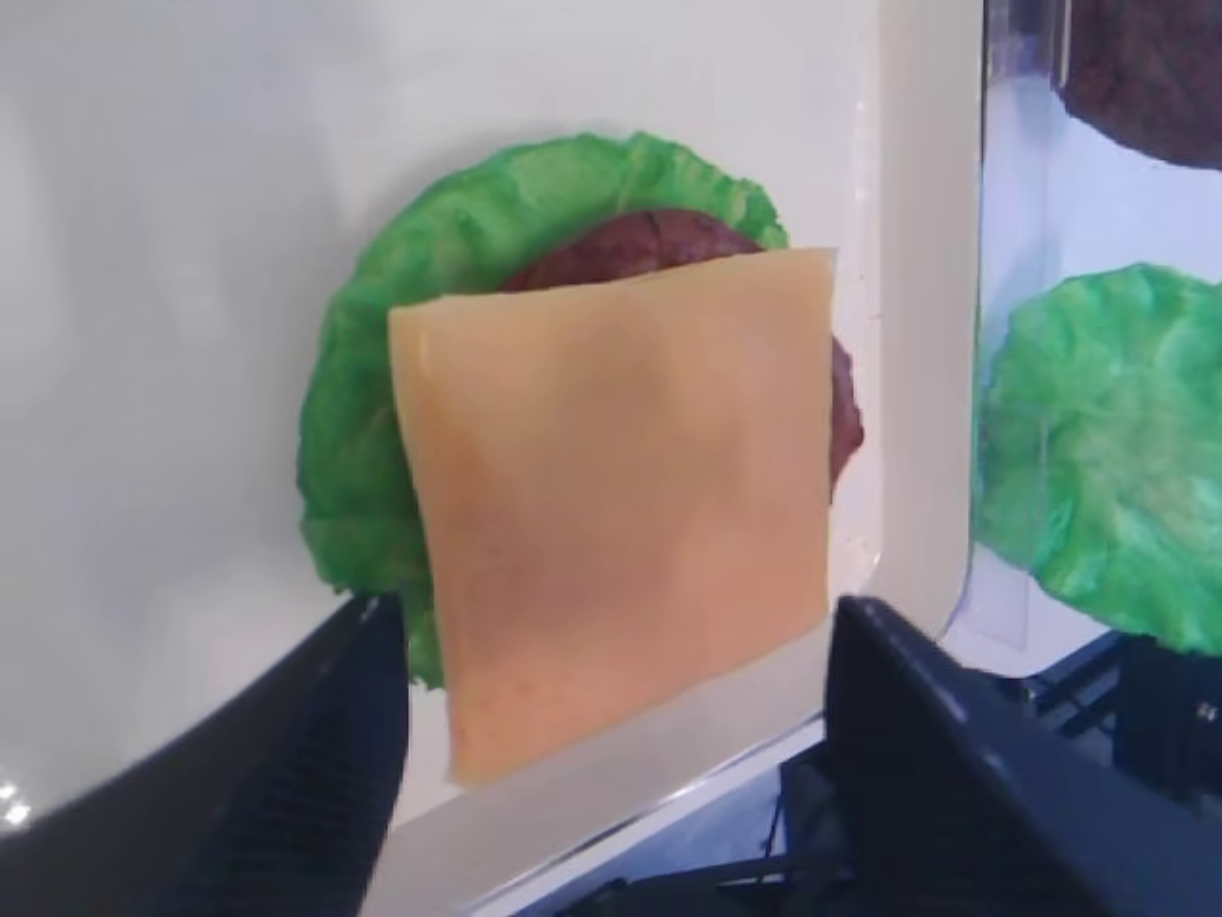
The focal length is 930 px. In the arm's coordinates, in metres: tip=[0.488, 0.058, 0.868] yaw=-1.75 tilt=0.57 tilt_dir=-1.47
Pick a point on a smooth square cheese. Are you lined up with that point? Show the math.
Smooth square cheese: pixel (623, 497)
Spot straight below the gripper: (504, 551)
Gap right in the picture ~ 0.021 m
Gap up in the picture ~ 0.005 m
Picture right, in the arm's axes = (cos(yaw), sin(yaw)) = (cos(-1.75), sin(-1.75)) = (-0.178, -0.984)
Picture up, in the arm's axes = (-sin(yaw), cos(yaw)) = (0.984, -0.178)
Move = gap right * picture right + gap up * picture up = 0.021 * (-0.178, -0.984) + 0.005 * (0.984, -0.178) = (0.001, -0.022) m
New position = tip + move = (0.488, 0.058) + (0.001, -0.022) = (0.489, 0.036) m
Distance to move = sqrt(0.001**2 + (-0.022)**2) = 0.022 m
Lined up (within 0.02 m)? 0.022 >= 0.02, so no
